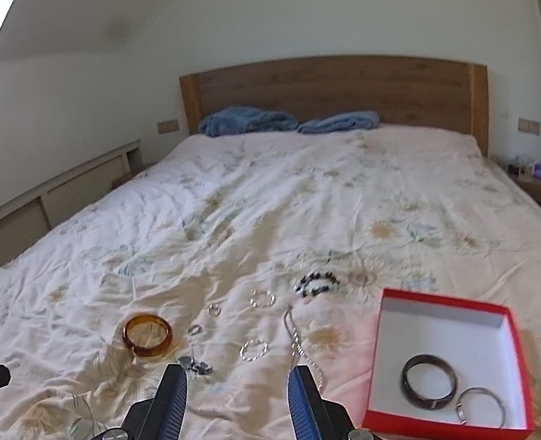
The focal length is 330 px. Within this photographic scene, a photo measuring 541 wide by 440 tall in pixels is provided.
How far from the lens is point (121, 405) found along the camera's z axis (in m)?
0.348

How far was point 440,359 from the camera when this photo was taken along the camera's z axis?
35.9 centimetres

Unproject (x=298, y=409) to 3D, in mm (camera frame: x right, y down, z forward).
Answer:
(10, 59, 93)

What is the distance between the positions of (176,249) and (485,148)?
1830 millimetres

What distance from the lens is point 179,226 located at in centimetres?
81.6

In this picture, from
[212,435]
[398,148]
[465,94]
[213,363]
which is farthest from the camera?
[465,94]

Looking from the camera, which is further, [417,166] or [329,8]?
[329,8]

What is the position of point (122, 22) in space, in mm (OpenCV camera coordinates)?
(-995, -1501, 1963)

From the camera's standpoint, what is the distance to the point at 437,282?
1.675 feet

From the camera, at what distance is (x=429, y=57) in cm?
161.2

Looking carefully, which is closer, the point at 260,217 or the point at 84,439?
the point at 84,439

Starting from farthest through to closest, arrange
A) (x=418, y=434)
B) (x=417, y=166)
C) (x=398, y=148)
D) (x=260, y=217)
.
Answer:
1. (x=398, y=148)
2. (x=417, y=166)
3. (x=260, y=217)
4. (x=418, y=434)

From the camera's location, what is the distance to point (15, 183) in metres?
1.340

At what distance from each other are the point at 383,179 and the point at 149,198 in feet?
2.684

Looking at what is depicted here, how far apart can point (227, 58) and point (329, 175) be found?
1284mm

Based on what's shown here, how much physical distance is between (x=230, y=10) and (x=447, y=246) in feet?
6.263

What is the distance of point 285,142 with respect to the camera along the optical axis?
154.8 centimetres

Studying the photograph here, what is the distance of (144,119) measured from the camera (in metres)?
2.256

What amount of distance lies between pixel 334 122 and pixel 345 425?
1626mm

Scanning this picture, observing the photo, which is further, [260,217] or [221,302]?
[260,217]

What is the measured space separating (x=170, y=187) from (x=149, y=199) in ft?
0.341

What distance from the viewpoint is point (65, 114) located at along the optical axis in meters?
1.651

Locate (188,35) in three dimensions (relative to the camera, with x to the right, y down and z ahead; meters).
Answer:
(-0.491, -1.245, 1.932)
